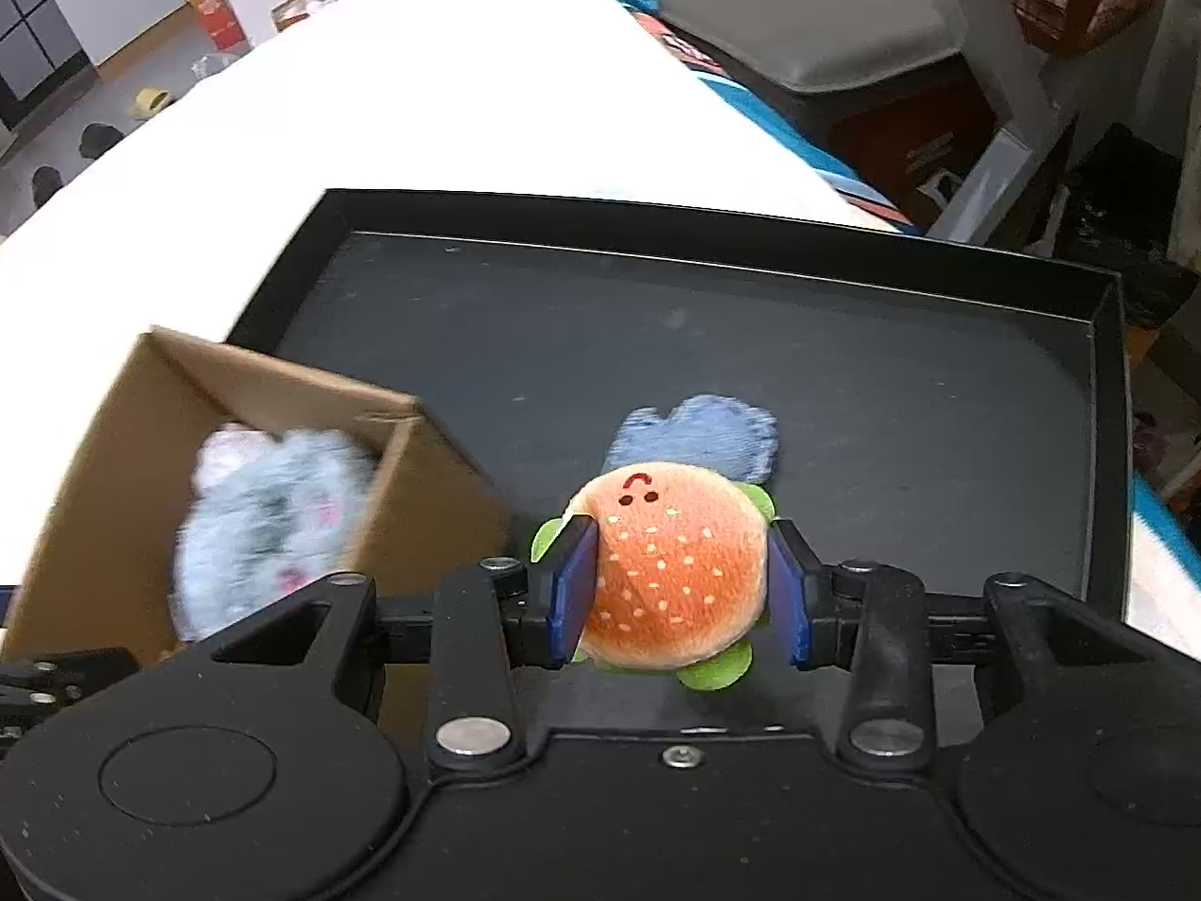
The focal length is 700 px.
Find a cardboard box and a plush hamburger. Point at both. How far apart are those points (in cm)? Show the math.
Cardboard box: at (98, 574), depth ≈ 20.4 cm
Plush hamburger: at (682, 535), depth ≈ 13.0 cm
Gap across the image ≈ 24.5 cm
Depth gap = 20.4 − 13.0 = 7.4 cm
Straight-line distance = √(gap across the image² + depth gap²) = √(24.5² + 7.4²) = 25.6 cm
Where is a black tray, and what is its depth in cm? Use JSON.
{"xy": [945, 390], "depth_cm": 27.2}
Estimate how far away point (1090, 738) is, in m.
0.050
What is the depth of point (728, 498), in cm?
13.6
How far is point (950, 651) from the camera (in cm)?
8.6
